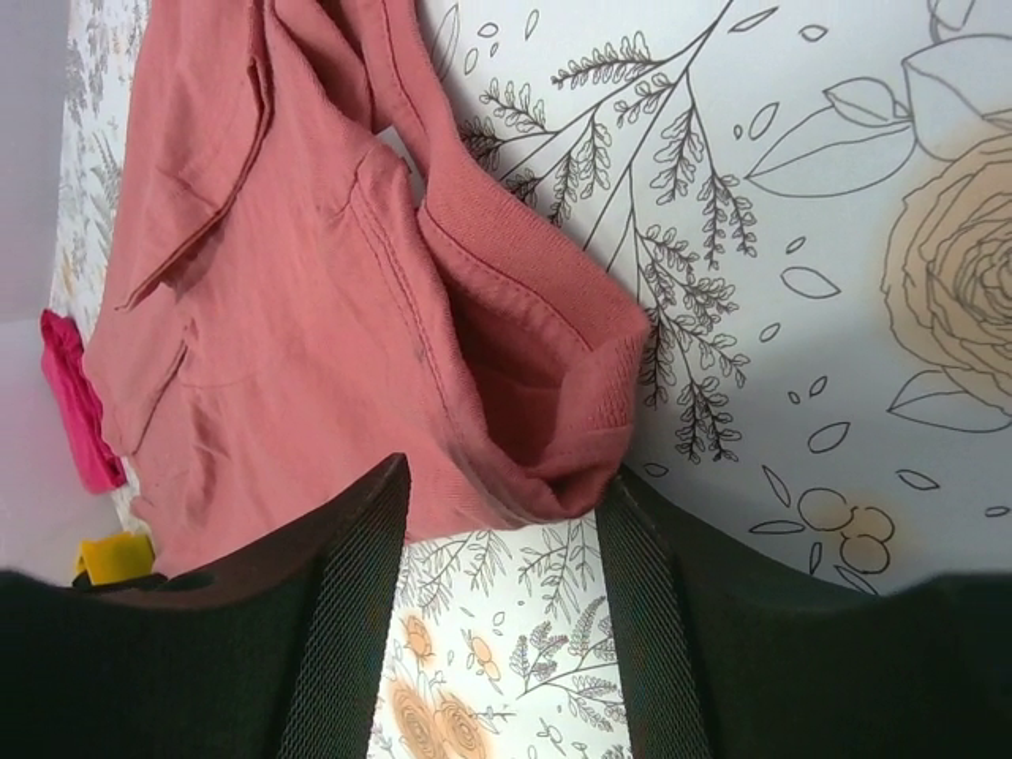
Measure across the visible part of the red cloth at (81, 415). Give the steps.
Real span ~ 21.5 cm
Edges: (46, 310), (106, 490)
Span in the image = sqrt((106 - 46)**2 + (490 - 310)**2) = 190 px
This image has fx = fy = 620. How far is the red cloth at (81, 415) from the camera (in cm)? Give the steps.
Distance = focal length * real span / span in the image = 620 * 21.5 / 190 = 70.2 cm
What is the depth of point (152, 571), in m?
0.641
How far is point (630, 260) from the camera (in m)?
0.131
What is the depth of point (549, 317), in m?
0.142
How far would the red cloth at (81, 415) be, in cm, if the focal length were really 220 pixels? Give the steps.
Distance = focal length * real span / span in the image = 220 * 21.5 / 190 = 24.9 cm
